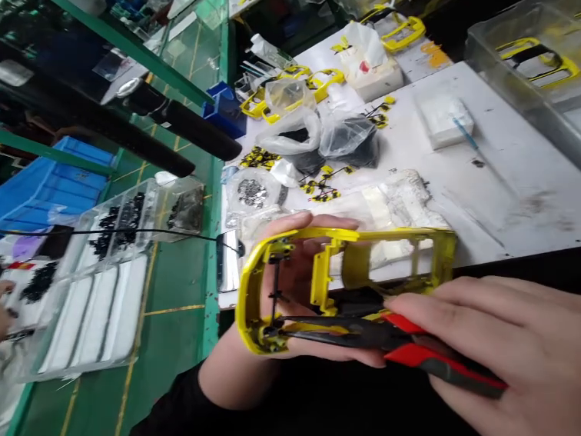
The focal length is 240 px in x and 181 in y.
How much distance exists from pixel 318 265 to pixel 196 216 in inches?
21.44

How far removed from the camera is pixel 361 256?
0.234 meters

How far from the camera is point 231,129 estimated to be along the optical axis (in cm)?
68.9

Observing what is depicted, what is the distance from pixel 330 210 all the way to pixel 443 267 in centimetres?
21.4

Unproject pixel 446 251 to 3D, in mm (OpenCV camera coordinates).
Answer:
(181, 52, 258)

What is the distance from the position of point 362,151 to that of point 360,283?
0.305 metres

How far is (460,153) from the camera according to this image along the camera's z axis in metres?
0.343

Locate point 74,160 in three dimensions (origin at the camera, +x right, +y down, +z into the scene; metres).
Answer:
(-0.850, -0.306, 1.100)

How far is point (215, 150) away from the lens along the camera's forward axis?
2.171ft

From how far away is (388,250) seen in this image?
1.084 feet

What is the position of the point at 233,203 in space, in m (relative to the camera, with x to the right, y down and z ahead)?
(-0.118, -0.041, 0.551)

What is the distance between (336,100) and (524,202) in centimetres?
49.5

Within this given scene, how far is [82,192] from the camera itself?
3.610 ft

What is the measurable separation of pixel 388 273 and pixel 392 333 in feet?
0.668

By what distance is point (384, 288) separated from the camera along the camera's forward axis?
0.776ft

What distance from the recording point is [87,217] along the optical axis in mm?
1151

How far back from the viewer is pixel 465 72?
15.45 inches
